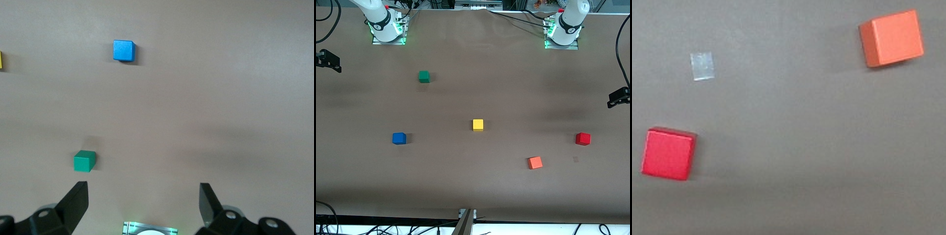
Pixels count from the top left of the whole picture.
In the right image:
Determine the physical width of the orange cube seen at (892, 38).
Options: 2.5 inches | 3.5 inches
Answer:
2.5 inches
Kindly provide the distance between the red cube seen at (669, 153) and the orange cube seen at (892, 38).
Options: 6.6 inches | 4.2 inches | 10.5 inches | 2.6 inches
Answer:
10.5 inches
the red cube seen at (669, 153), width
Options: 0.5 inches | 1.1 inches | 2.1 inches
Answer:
2.1 inches
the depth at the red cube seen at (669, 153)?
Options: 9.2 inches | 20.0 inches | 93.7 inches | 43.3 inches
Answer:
20.0 inches
